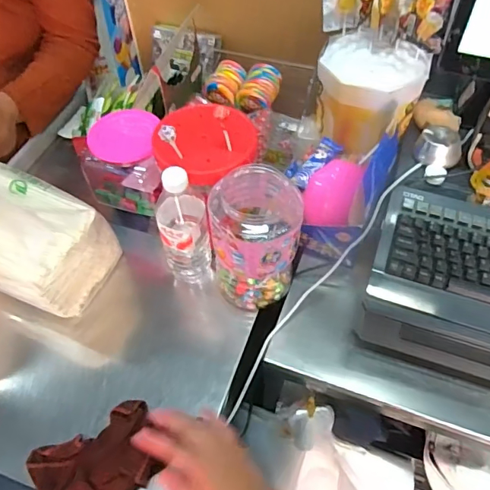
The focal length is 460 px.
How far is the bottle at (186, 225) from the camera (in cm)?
67.5
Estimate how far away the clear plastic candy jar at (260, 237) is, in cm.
66.7
